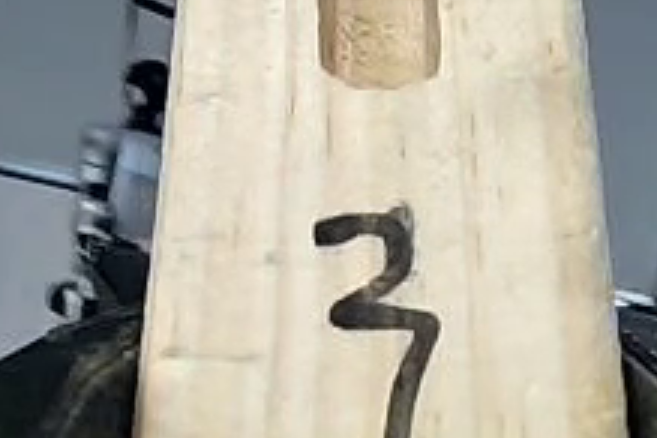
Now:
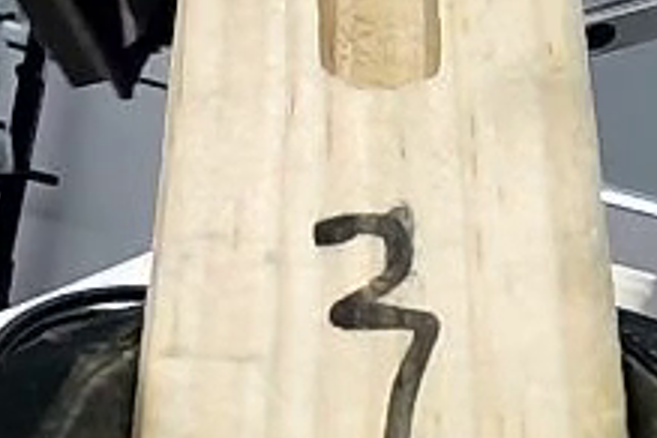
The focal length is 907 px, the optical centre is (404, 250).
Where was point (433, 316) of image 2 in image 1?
moved
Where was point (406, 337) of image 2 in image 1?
moved
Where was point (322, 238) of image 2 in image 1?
moved
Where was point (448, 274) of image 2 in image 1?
moved
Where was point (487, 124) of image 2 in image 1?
moved
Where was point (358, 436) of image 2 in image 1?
moved
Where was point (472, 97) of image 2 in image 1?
moved
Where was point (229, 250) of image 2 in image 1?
moved
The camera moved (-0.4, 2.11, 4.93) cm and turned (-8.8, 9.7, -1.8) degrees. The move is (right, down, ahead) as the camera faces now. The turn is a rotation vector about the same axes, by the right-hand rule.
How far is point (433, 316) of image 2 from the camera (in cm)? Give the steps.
Match in image 1: it moved, so can't triangulate
Estimated depth ≈ 7.3 cm
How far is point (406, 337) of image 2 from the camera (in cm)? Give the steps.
Match in image 1: it moved, so can't triangulate
Estimated depth ≈ 7.3 cm
